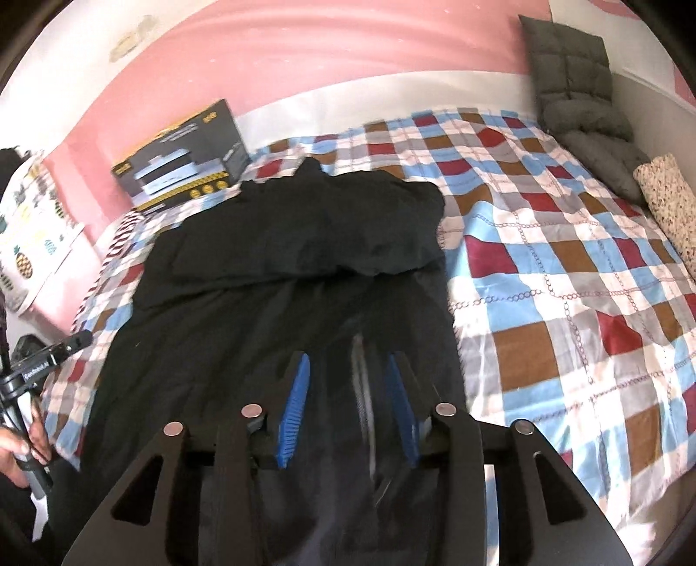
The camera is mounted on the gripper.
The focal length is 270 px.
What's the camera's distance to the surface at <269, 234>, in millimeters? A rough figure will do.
330 mm

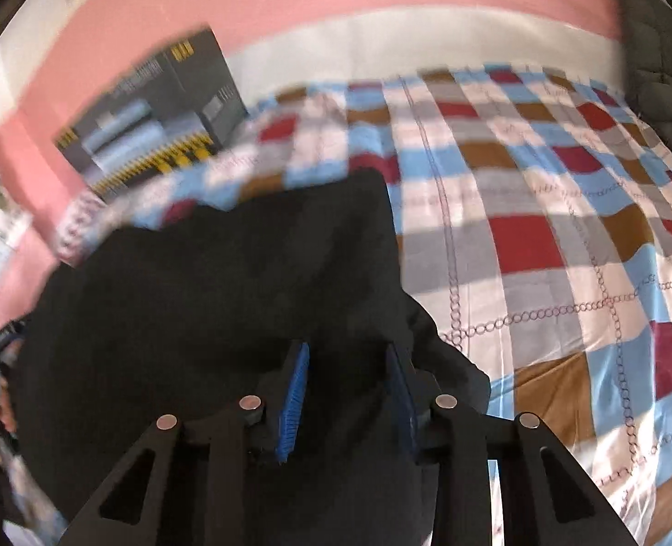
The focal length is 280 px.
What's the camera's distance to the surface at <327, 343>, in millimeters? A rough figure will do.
120 mm

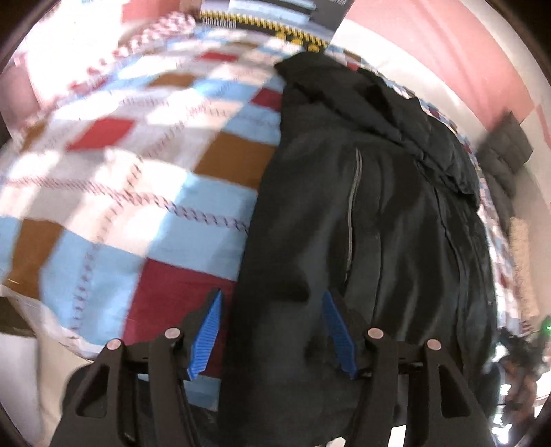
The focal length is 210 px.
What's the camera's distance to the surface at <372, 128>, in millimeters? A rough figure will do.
262 mm

